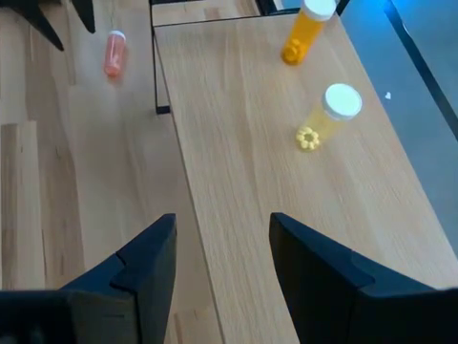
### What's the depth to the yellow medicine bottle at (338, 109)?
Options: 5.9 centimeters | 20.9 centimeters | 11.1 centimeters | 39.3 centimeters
20.9 centimeters

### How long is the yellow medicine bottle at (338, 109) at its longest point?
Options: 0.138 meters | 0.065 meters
0.065 meters

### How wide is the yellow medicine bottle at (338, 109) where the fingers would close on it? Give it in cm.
2.3 centimeters

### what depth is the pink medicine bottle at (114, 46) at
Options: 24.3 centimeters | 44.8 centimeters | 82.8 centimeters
44.8 centimeters

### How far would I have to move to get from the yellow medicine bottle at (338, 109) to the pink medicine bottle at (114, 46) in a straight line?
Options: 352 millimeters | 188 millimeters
352 millimeters

